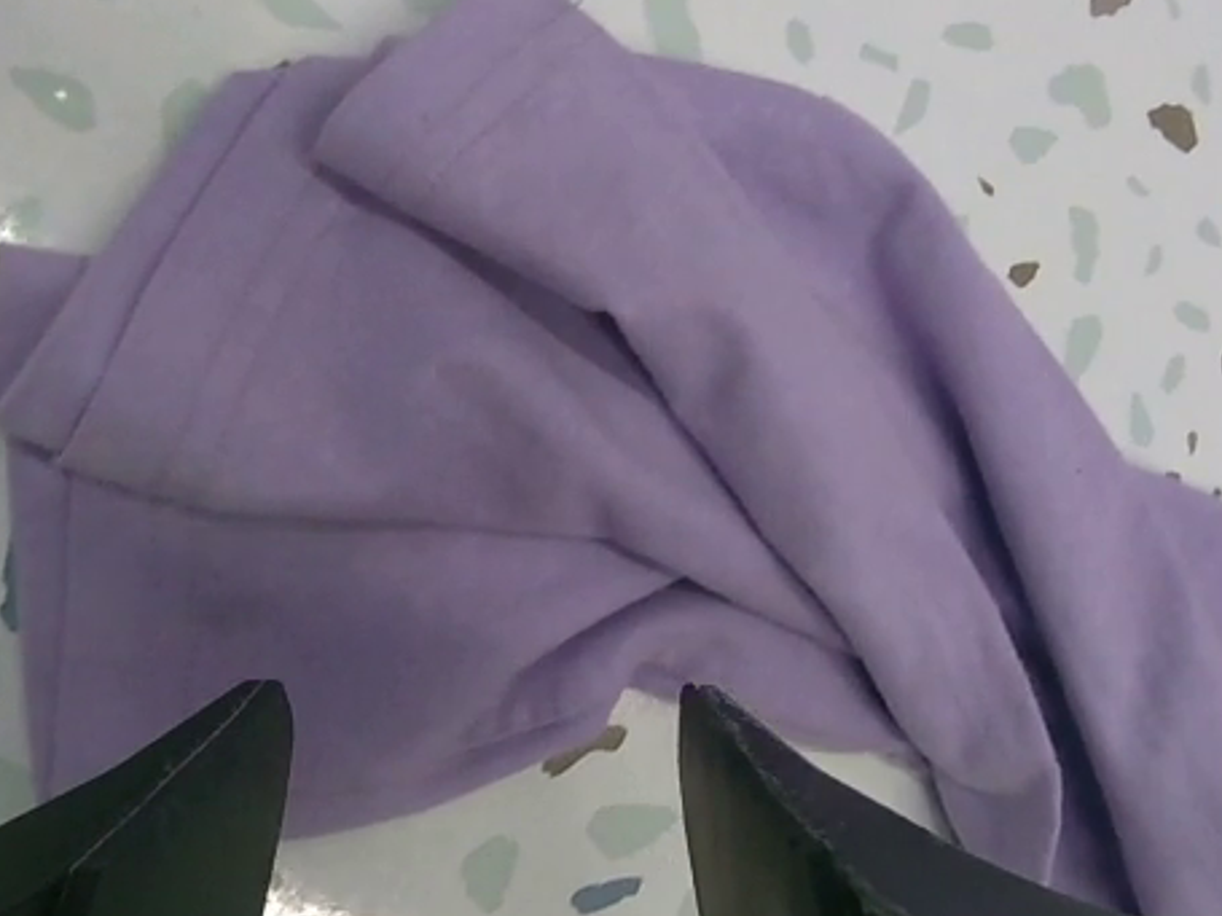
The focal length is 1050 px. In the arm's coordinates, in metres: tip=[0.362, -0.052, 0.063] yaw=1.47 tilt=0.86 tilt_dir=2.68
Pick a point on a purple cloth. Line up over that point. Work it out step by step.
Purple cloth: at (517, 372)
Where the gripper would land: (391, 654)
Error right in the image ≈ 0.021 m
Error up in the image ≈ 0.051 m
Image right, in the arm's axes = (cos(yaw), sin(yaw)) = (cos(1.47), sin(1.47)) = (0.101, 0.995)
Image up, in the arm's axes = (-sin(yaw), cos(yaw)) = (-0.995, 0.101)
Move = error right × image right + error up × image up = 0.021 × (0.101, 0.995) + 0.051 × (-0.995, 0.101) = (-0.049, 0.026) m
Target = tip + move = (0.362, -0.052) + (-0.049, 0.026) = (0.313, -0.026) m
Length of the move = √((-0.049)² + 0.026²) = 0.055 m
Lined up before the move (within 0.02 m)? 0.055 ≥ 0.02, so no
